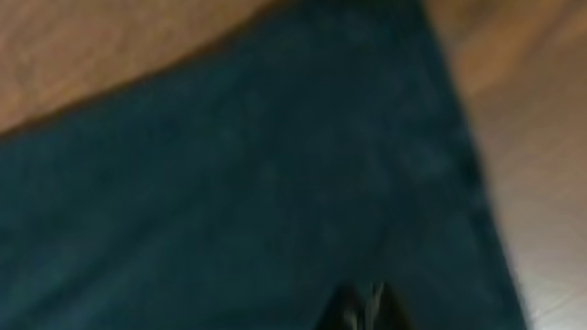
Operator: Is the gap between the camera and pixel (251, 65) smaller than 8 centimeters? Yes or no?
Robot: No
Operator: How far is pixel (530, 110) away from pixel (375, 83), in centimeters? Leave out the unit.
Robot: 5.6
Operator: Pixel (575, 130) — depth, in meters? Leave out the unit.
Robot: 0.167
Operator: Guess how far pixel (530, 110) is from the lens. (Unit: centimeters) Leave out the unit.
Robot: 17.0
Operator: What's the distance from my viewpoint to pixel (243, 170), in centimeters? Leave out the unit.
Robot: 20.4
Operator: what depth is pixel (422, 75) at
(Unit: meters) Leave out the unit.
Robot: 0.178
